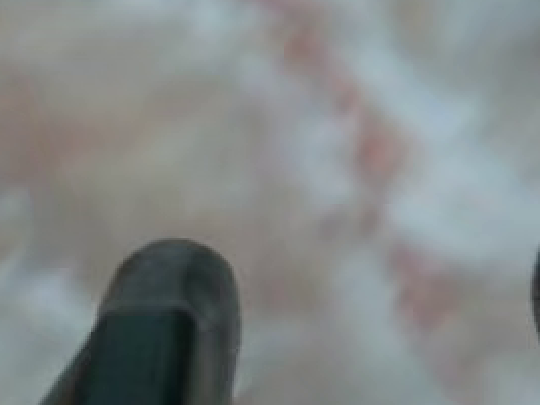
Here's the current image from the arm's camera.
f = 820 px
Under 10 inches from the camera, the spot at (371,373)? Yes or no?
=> yes
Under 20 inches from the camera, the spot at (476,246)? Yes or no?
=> yes
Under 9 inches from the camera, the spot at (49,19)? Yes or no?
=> no
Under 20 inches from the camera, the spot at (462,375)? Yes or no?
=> yes
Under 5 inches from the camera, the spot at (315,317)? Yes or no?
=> no
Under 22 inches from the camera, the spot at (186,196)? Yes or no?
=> yes
